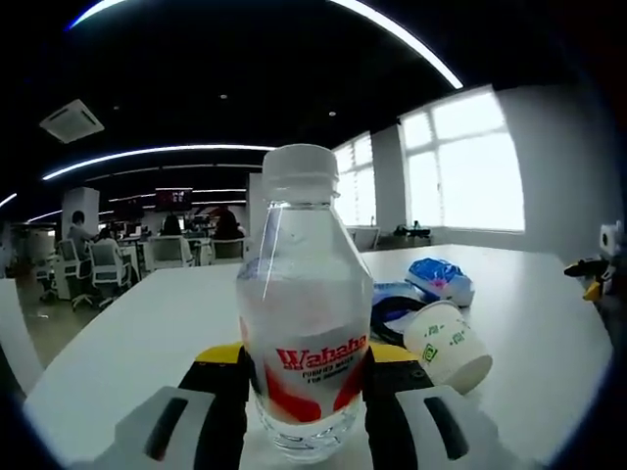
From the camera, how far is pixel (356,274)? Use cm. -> 8.3 centimetres
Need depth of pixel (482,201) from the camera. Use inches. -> 70.2 inches
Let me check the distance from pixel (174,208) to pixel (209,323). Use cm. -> 355.1 centimetres
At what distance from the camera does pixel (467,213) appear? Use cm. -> 201.5 centimetres
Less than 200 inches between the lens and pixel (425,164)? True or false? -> true
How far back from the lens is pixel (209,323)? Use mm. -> 299 millimetres
